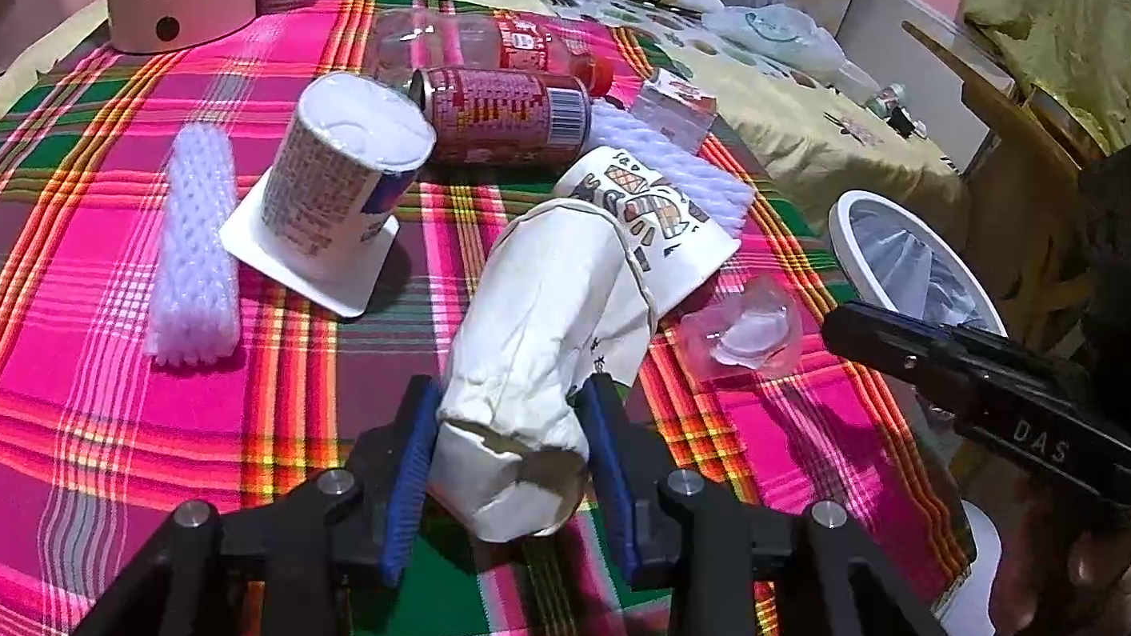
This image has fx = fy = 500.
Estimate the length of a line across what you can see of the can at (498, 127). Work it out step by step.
Physical size ≈ 4.6 cm
Edges: (497, 164), (500, 69)
Size in the image = √((500 - 497)² + (164 - 69)²) = 95 px
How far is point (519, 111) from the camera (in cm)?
22.4
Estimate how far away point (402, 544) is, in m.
0.072
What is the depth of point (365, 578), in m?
0.064
